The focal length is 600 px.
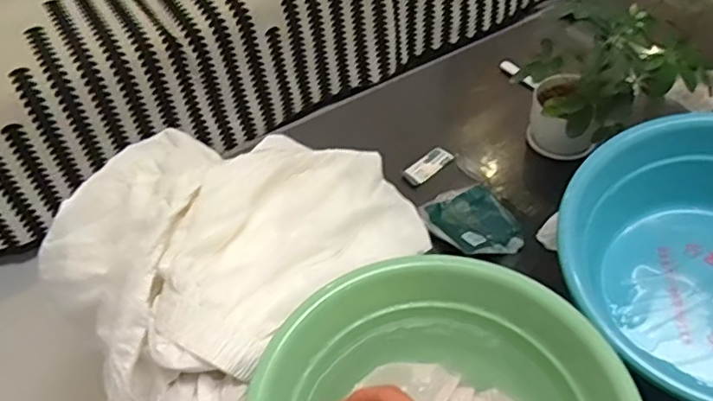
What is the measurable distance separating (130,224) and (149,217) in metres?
0.026

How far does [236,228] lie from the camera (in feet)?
2.382

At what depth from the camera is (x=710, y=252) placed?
2.546 feet

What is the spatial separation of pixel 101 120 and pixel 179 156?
593mm

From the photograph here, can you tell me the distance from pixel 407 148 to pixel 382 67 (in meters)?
0.422

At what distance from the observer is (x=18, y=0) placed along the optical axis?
129.0 centimetres

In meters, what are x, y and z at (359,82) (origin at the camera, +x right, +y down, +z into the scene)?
(0.008, -0.325, 1.656)

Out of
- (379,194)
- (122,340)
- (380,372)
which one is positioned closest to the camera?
(380,372)

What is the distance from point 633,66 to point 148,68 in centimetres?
96.0

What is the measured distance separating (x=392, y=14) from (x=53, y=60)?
808 millimetres

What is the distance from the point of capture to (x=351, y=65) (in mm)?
1610

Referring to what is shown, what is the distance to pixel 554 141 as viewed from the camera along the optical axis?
2.994 feet

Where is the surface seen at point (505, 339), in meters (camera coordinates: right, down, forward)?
(0.163, 0.152, 0.656)

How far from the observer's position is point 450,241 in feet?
2.595

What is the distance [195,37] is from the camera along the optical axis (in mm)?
1315

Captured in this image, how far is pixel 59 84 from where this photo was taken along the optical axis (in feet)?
3.968

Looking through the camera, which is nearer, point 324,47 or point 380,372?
point 380,372

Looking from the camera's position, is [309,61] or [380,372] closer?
[380,372]

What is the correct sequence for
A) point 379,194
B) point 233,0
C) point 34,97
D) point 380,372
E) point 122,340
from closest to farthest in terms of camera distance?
point 380,372 < point 122,340 < point 379,194 < point 34,97 < point 233,0

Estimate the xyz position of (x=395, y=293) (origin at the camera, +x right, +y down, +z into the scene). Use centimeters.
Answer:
(4.3, 10.3, 66.3)

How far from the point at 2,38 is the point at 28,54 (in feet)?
0.240

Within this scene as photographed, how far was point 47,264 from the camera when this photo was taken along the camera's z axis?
757 millimetres

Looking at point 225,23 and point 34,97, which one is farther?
point 225,23
